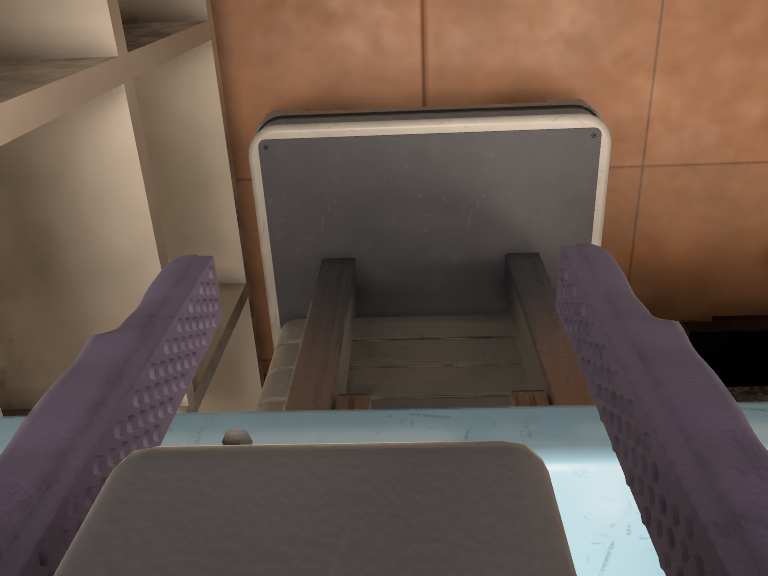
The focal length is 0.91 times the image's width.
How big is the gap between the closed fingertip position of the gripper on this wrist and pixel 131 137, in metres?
0.741

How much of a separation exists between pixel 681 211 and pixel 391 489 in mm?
1414

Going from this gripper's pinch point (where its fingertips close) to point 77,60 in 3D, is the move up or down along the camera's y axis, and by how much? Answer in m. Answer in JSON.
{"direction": "up", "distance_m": 0.247}

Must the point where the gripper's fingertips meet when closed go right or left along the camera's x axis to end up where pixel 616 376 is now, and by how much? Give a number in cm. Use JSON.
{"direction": "right", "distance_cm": 3.9}

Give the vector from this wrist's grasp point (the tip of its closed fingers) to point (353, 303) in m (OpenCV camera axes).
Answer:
(-0.048, 0.026, 0.923)

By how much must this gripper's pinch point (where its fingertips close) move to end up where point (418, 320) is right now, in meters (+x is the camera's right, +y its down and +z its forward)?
(0.057, 0.056, 1.009)

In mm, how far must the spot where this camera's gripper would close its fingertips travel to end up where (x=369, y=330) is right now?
989

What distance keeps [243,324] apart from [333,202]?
40.3 centimetres

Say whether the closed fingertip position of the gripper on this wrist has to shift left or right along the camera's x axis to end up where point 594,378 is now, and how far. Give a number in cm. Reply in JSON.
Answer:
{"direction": "right", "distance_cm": 4.0}

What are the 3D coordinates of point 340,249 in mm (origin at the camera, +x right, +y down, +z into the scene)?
(-71, -63, 1146)

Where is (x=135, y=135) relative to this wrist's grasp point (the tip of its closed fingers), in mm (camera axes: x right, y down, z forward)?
(-293, -178, 658)

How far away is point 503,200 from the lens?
1.101m

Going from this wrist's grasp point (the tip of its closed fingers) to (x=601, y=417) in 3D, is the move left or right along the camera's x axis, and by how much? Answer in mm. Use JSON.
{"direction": "right", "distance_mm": 39}

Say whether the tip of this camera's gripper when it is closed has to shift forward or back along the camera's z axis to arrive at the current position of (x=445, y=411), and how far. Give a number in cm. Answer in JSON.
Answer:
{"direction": "forward", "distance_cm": 20.6}

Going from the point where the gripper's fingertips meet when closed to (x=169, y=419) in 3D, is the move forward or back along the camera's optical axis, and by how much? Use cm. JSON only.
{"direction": "back", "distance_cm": 3.5}

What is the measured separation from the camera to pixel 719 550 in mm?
81

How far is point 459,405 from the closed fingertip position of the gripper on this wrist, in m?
0.812

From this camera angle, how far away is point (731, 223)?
1340 mm

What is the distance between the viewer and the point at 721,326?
1.322 meters

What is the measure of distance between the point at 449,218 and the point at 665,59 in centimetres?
48.5
